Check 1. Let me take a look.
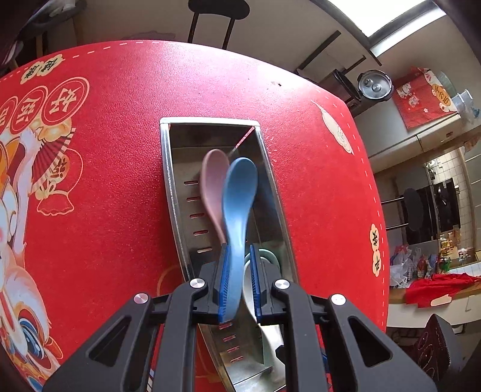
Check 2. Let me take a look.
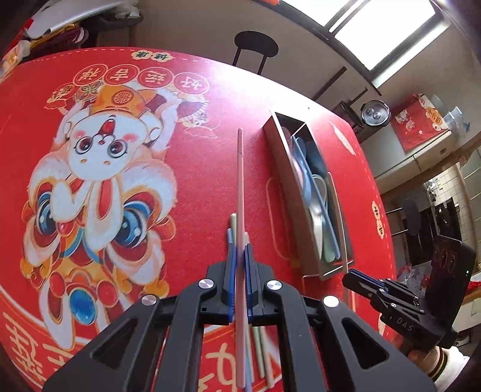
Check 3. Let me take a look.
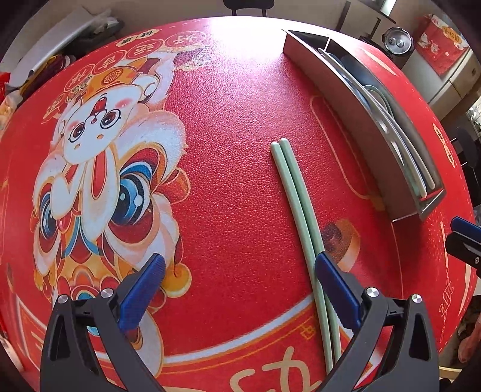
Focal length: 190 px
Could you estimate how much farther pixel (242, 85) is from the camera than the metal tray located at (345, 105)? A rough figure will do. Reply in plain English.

Pixel (242, 85) sits 23 mm further back.

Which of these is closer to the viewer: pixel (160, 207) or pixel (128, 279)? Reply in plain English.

Pixel (128, 279) is closest.

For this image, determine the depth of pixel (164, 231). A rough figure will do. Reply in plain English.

Pixel (164, 231) sits about 121 mm away.

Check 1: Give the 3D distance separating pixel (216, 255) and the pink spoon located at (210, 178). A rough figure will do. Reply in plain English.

I'd say 71 mm.

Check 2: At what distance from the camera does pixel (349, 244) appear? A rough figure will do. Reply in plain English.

It's about 255 mm away.

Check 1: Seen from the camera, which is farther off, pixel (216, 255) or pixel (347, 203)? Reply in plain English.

Pixel (347, 203) is the more distant one.

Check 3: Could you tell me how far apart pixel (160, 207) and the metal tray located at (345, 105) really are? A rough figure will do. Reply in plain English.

It's about 195 mm.

